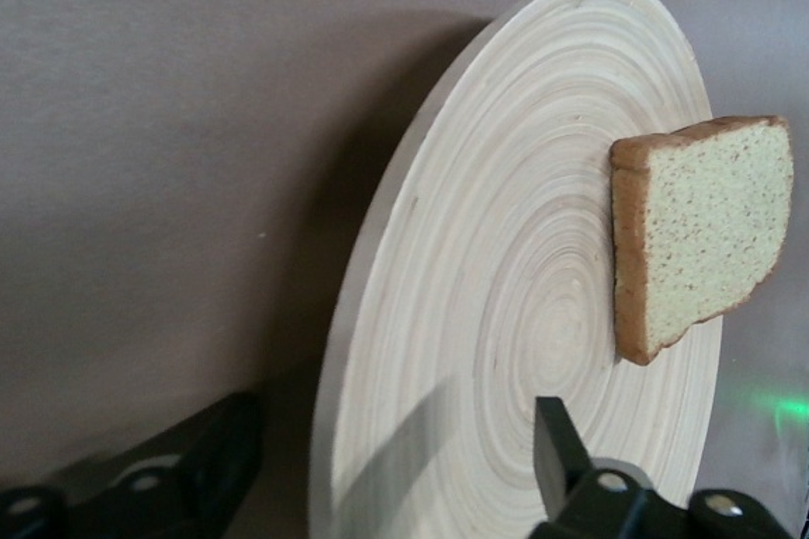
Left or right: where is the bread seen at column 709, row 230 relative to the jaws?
right
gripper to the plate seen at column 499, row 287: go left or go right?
right
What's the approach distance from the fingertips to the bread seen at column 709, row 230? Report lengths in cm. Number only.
12
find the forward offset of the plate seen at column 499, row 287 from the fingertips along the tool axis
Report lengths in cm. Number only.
4
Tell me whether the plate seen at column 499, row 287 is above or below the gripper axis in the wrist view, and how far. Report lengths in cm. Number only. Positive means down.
-3
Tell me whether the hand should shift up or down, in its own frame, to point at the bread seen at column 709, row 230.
up
